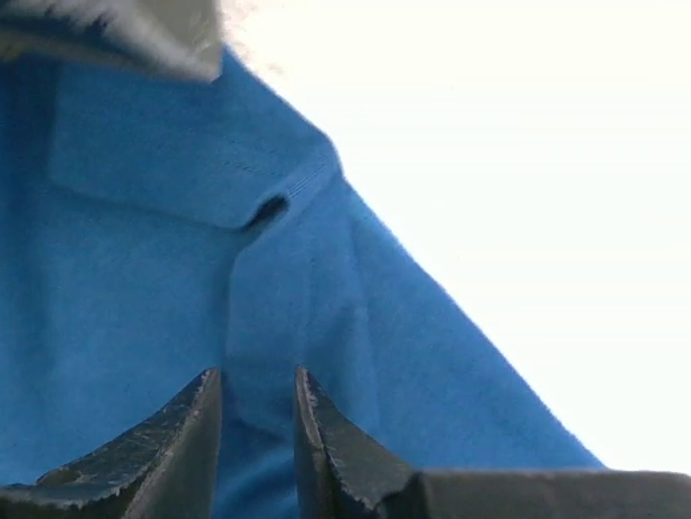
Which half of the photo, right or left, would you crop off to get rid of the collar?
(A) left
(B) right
(A)
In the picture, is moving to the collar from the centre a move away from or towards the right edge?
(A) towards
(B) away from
(B)
